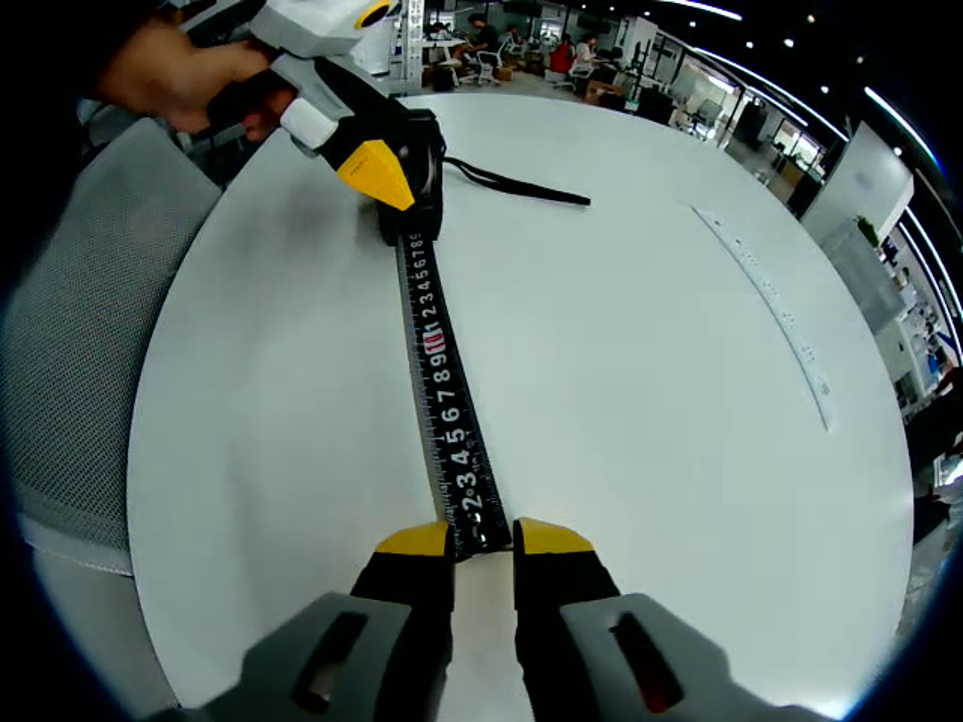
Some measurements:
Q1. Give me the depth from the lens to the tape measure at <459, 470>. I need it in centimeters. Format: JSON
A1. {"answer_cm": 12.4}

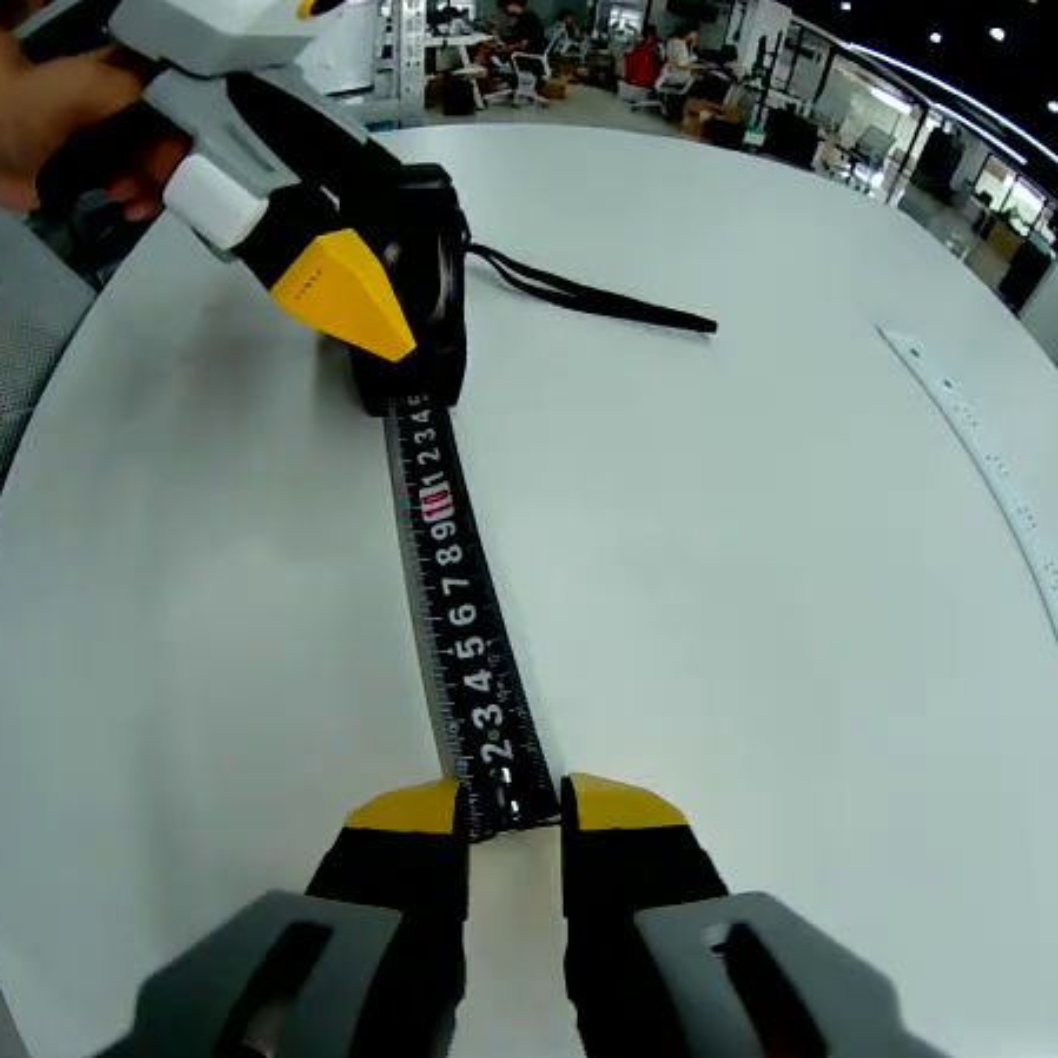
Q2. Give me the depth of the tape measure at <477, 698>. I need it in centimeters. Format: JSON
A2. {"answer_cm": 12.3}

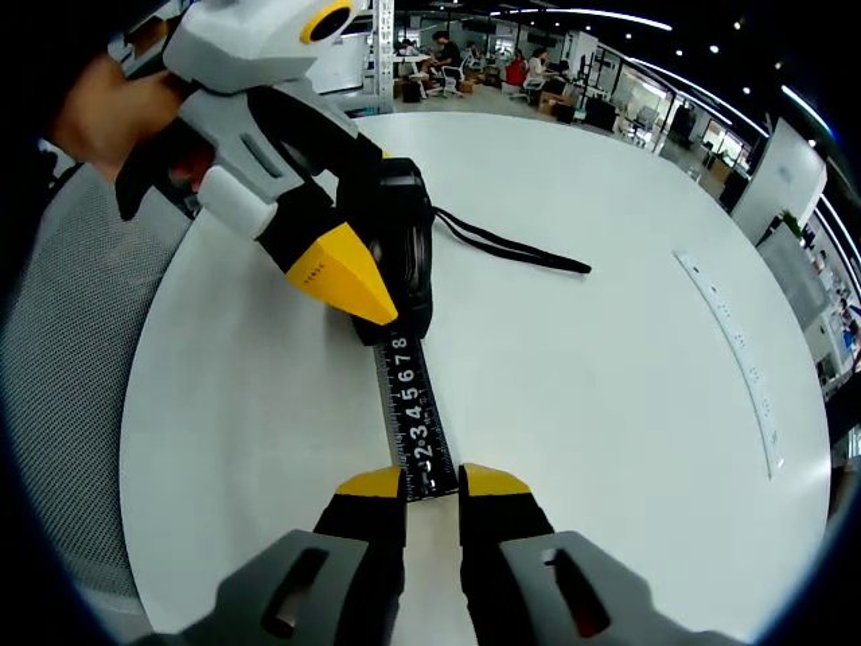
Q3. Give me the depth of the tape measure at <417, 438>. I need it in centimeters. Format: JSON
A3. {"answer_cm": 11.9}

